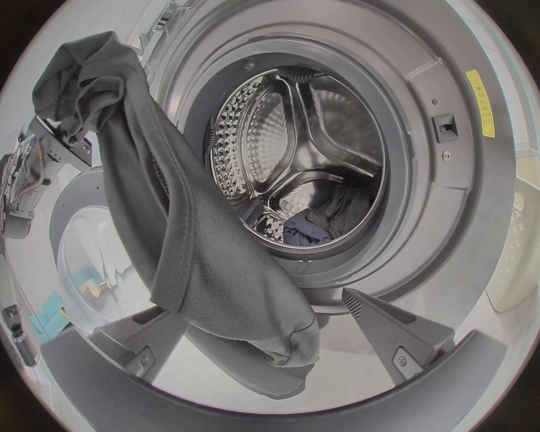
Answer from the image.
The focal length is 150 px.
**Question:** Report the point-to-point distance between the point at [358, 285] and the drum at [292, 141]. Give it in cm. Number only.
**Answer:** 37

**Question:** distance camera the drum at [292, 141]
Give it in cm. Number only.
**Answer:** 38

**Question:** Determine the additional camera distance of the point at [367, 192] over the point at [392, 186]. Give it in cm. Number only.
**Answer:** 13

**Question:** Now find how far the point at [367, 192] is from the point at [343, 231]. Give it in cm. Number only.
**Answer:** 8

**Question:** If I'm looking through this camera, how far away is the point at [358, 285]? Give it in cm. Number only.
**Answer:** 16

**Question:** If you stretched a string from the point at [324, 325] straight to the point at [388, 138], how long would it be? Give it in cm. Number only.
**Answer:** 31

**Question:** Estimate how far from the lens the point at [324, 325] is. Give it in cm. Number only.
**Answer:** 23

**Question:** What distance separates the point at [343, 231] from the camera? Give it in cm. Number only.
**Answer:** 26

